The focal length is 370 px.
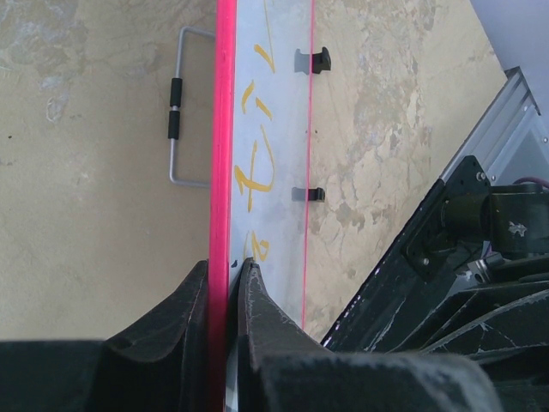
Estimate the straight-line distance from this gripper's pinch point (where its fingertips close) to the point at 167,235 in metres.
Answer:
0.216

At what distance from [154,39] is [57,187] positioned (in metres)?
0.164

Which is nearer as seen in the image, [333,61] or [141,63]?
[141,63]

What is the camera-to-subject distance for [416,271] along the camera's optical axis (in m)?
0.514

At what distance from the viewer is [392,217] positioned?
1.648 feet

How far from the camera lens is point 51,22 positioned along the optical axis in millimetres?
295

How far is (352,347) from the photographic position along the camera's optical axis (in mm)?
459

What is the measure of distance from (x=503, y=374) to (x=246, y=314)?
0.146m

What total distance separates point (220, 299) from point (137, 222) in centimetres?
24.5

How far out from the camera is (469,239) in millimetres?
510

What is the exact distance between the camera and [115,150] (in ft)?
1.055

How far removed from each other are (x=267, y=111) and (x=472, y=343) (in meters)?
0.146

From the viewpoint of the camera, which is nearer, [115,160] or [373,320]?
[115,160]

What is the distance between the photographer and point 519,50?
617 millimetres

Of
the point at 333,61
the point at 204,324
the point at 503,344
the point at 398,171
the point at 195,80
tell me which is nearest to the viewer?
the point at 204,324

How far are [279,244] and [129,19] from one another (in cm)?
26.4

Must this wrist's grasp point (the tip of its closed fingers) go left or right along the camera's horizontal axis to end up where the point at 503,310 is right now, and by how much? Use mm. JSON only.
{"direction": "right", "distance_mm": 123}

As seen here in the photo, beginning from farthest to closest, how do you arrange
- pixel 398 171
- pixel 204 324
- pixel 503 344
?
pixel 398 171 → pixel 503 344 → pixel 204 324

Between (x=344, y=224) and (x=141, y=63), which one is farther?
(x=344, y=224)

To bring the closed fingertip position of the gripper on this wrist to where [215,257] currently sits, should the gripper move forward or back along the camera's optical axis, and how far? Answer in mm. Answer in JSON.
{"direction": "back", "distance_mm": 32}

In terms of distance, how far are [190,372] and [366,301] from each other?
42.0cm

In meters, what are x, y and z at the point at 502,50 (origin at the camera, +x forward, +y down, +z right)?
(0.627, -0.254, 0.369)

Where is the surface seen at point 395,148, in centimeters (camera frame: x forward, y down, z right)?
(50.3, -7.7, 16.0)

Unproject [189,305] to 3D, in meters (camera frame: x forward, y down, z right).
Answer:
(0.096, 0.026, -0.023)

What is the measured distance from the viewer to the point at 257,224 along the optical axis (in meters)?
0.157

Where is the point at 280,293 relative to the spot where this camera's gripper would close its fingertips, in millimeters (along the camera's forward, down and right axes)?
(73, 27, 23)

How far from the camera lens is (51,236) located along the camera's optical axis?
29.5 centimetres
